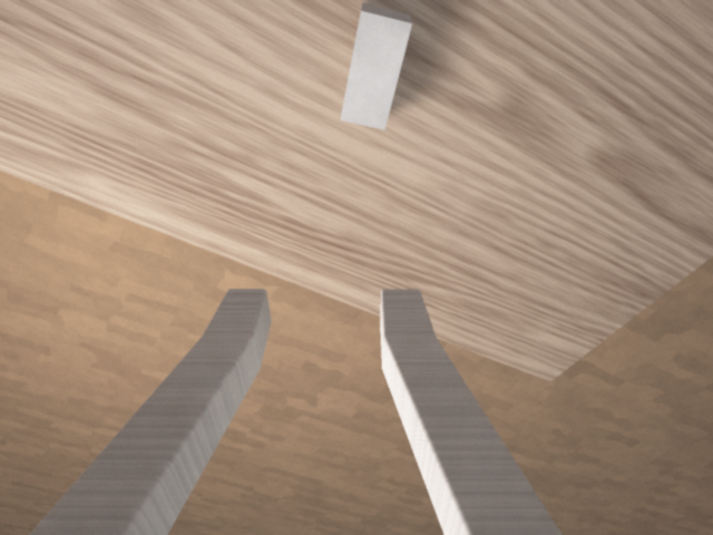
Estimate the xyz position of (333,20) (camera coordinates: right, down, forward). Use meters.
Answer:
(-0.017, -0.189, 0.351)

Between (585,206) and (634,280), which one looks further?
(634,280)

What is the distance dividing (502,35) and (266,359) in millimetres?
1744

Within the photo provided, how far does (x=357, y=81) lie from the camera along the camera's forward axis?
351mm

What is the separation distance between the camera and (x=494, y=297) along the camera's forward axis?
1.725ft

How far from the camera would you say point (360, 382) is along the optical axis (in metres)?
2.005

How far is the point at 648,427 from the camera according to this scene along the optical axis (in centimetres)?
214.0

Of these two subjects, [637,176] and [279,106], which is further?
[637,176]

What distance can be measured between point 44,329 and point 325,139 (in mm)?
1934

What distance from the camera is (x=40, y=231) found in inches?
60.79

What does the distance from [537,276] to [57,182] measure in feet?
1.660

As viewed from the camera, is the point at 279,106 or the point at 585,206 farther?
the point at 585,206

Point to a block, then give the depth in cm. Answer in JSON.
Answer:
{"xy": [375, 66], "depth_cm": 34.3}

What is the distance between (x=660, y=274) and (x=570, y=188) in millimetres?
164

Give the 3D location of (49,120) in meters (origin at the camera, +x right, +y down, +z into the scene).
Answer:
(-0.274, -0.131, 0.412)

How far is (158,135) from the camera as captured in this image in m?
0.417

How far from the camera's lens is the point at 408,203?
451mm

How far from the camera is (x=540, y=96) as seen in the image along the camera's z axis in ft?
1.247
